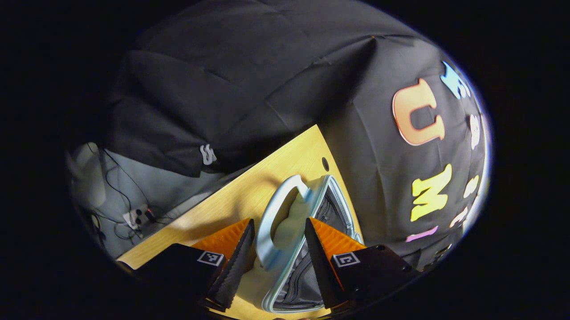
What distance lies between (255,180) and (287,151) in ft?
0.41

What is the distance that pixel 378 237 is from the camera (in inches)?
25.78

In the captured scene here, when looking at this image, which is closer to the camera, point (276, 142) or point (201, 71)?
point (201, 71)

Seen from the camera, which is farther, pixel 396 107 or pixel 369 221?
pixel 369 221

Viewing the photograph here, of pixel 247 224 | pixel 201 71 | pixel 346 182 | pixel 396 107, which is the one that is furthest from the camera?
pixel 346 182

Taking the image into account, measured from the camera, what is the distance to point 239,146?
75.9 centimetres

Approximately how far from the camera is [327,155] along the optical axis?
523 mm

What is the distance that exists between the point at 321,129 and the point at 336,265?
0.58 m

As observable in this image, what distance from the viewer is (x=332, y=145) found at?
57.3cm

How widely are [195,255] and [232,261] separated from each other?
24 millimetres

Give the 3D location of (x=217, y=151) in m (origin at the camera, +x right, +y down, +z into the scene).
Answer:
(-0.397, -0.080, 0.792)

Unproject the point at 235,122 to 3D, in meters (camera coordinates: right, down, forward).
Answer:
(-0.230, -0.221, 0.630)

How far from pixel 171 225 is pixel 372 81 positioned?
668mm

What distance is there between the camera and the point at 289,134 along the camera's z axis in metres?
0.68

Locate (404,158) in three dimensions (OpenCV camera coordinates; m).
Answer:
(0.515, -0.022, 0.447)

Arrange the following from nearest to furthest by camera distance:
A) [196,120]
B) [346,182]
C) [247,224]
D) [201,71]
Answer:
[247,224] < [201,71] < [196,120] < [346,182]

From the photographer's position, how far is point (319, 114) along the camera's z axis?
0.56 metres

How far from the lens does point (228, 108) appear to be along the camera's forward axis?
1.763 ft

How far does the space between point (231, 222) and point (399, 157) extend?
0.64m

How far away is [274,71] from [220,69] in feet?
0.64

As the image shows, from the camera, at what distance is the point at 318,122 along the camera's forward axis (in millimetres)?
575

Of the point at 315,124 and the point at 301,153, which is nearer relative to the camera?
the point at 301,153

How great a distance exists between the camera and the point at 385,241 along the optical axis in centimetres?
64.1
